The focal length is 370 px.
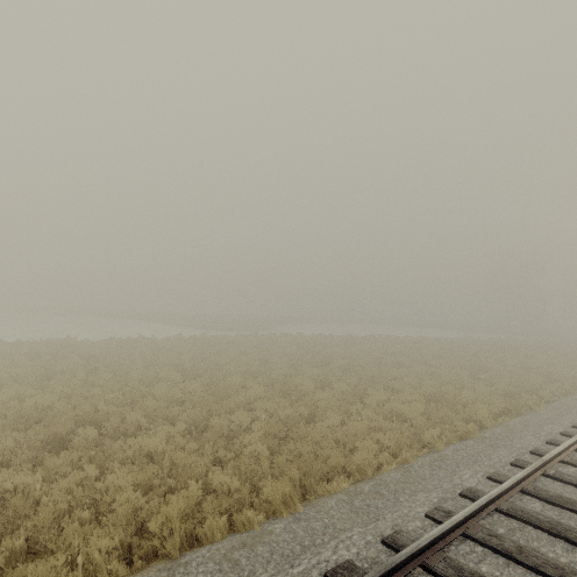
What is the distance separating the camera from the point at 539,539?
514cm

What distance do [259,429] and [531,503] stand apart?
5.68m

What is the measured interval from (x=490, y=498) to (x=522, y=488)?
4.11 ft

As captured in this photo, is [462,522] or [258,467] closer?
[462,522]

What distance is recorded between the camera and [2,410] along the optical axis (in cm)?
969

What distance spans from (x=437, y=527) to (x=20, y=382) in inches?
565

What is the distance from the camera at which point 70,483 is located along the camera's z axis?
19.8ft

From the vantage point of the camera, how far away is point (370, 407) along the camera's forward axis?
12.6m

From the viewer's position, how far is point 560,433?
9.73 meters

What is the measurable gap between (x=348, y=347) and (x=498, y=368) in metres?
9.53

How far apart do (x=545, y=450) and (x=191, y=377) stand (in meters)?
12.5

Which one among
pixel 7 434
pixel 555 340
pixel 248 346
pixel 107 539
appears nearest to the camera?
pixel 107 539

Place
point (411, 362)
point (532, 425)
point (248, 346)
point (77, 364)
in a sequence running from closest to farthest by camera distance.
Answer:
point (532, 425) → point (77, 364) → point (411, 362) → point (248, 346)

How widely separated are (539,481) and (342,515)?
13.3 ft

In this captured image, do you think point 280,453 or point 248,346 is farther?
point 248,346

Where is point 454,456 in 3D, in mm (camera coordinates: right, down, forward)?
(3645, 3773, 8239)

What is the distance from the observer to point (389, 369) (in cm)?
1922

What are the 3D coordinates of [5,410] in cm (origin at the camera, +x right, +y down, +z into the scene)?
(-823, 357, 1005)

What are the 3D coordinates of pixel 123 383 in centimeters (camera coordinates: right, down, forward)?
(-635, 371, 1369)

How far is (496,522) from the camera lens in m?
5.45

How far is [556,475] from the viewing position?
7.14 metres

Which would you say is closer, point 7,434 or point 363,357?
point 7,434

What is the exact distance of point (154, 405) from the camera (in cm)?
1088
